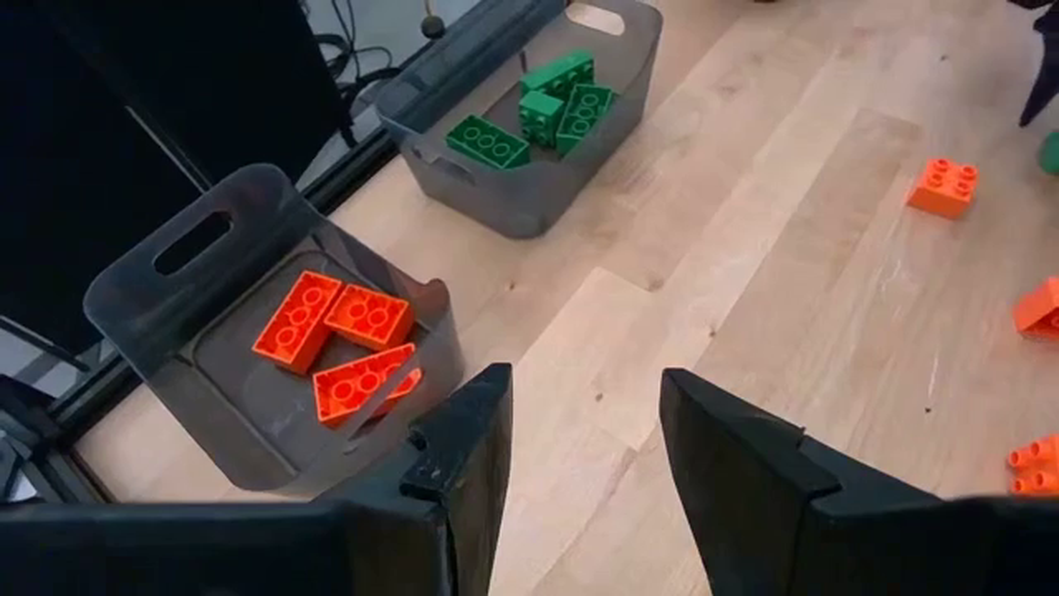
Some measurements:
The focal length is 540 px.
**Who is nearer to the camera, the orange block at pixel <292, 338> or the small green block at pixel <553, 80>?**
That would be the orange block.

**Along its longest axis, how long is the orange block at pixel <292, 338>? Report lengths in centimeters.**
Roughly 6.5 cm at its longest.

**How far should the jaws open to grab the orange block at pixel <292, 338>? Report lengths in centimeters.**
3.8 cm

